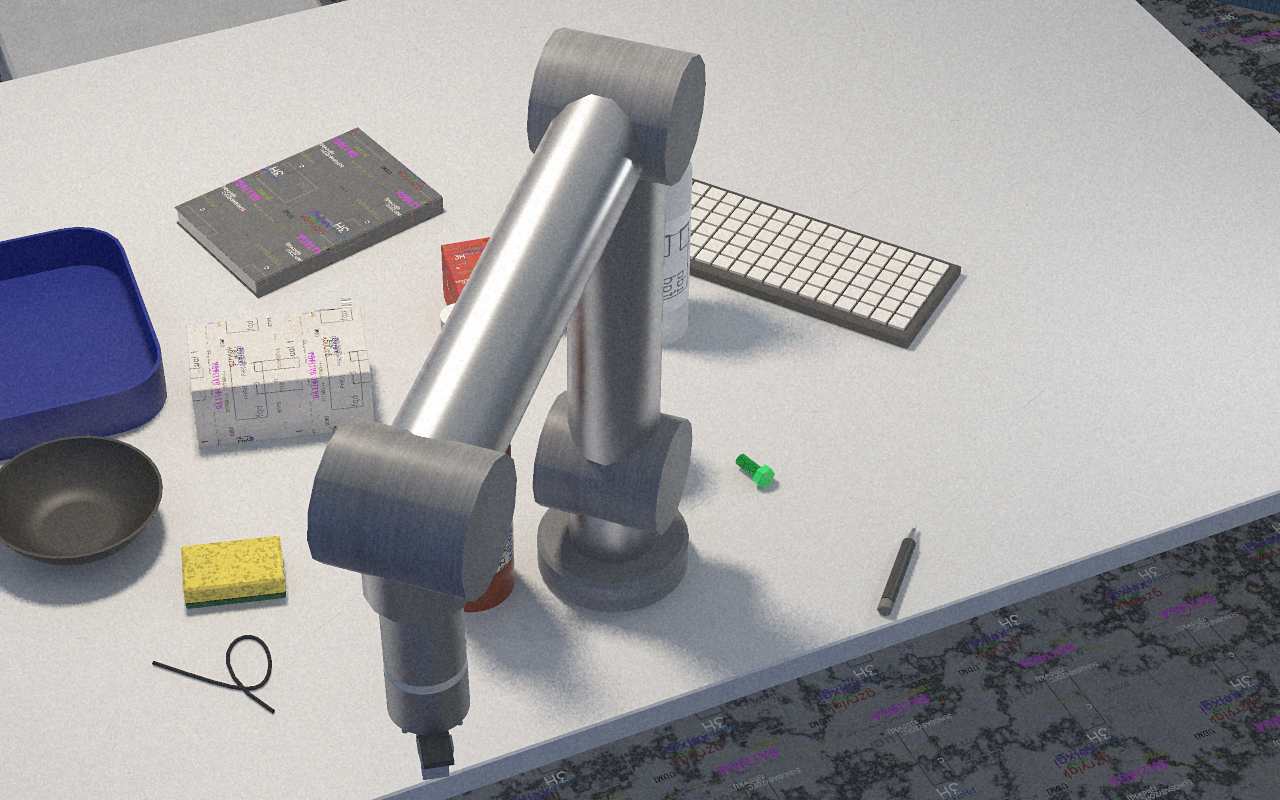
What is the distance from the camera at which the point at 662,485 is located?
2.188 meters

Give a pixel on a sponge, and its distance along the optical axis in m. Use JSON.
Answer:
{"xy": [233, 572], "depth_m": 2.266}

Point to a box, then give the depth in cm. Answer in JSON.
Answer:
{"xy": [278, 376], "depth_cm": 238.8}

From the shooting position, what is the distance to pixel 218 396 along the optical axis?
7.816ft

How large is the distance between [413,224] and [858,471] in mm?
558

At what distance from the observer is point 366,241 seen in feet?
8.645

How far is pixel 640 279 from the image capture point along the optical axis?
6.780 feet

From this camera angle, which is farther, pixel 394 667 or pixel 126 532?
pixel 126 532

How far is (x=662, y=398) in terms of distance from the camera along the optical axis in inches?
97.47

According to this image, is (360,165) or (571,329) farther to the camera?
(360,165)

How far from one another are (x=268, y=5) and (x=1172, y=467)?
1.735 metres

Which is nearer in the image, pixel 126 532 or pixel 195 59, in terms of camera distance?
pixel 126 532

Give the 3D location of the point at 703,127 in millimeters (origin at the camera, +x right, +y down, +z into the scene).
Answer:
(67, -290, 2801)

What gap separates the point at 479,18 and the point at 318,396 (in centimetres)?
70.3

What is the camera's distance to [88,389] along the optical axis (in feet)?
8.112

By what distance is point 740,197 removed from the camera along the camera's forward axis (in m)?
2.682

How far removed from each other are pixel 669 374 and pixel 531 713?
0.444m

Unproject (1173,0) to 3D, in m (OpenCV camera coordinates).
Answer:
(0.922, -0.690, 4.555)

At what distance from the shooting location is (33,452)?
2353 mm
